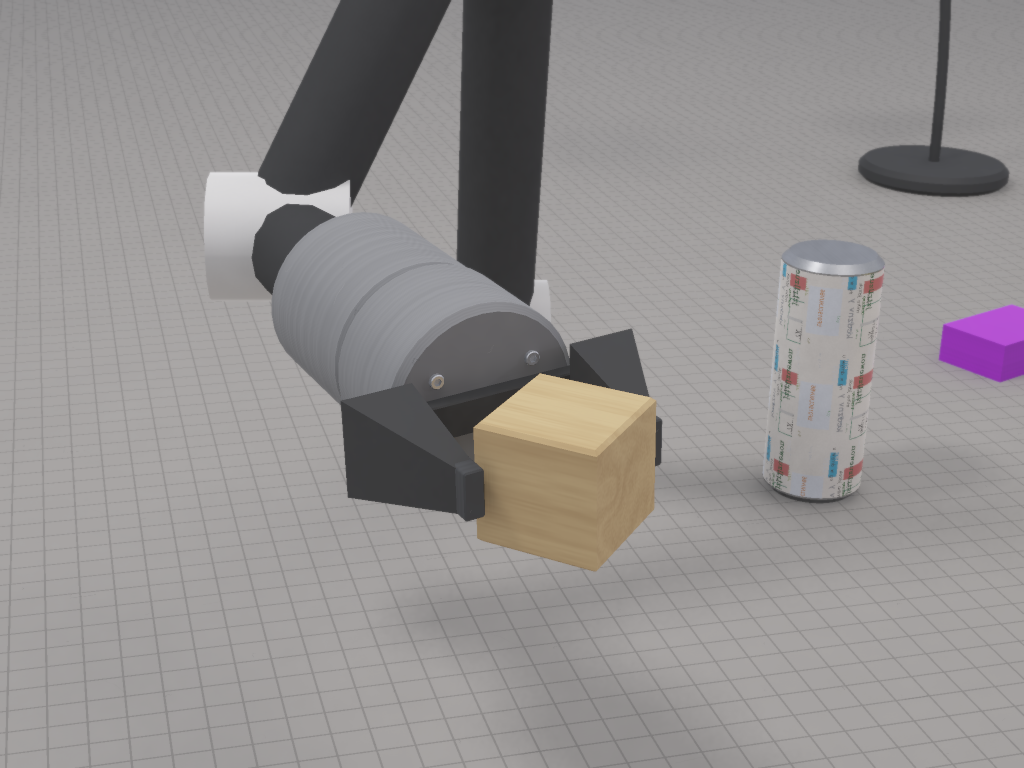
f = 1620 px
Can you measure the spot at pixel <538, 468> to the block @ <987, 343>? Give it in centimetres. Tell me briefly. Best guess: 66.3 centimeters.
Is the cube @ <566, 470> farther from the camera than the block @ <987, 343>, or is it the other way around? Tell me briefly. The block, I'd say.
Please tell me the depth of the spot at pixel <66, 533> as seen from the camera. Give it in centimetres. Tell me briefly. Somewhere near 81.7 centimeters.
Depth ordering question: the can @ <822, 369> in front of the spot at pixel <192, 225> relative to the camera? yes
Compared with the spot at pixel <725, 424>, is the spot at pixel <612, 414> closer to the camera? yes
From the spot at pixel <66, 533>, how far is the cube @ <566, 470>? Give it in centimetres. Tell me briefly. Just about 44.2 centimeters.
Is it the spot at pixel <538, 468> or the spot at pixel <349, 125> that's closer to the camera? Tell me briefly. The spot at pixel <538, 468> is closer.
